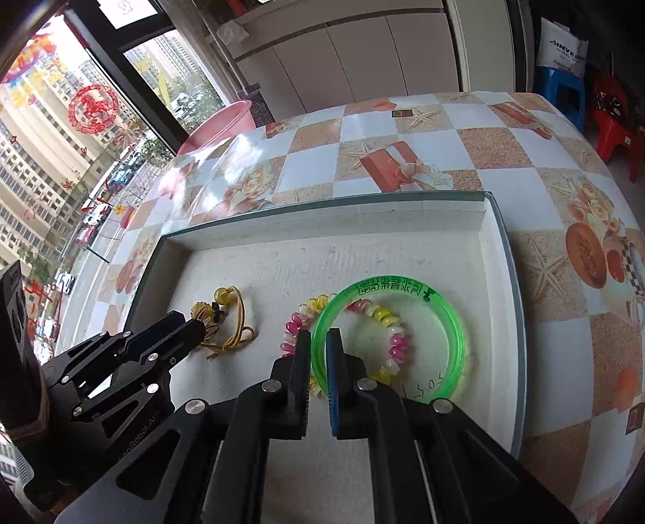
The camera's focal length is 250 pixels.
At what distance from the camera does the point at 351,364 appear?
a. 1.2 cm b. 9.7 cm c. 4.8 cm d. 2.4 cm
b
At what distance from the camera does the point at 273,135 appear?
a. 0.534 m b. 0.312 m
b
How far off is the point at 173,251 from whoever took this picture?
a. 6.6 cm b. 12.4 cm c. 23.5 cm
c
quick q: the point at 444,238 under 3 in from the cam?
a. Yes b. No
b
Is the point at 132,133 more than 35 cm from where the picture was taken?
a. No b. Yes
b
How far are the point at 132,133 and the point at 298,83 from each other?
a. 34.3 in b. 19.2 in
a
